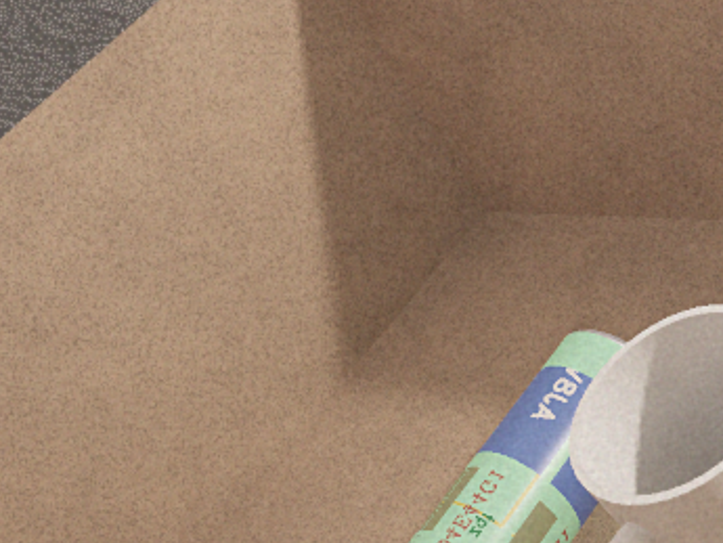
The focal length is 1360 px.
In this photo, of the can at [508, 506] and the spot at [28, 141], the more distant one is the spot at [28, 141].
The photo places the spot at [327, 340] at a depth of 30 in.
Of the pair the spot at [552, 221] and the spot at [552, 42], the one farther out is the spot at [552, 221].
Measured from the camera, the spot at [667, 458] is 17 in away.
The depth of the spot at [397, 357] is 29 in.
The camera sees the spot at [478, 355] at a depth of 28 in.
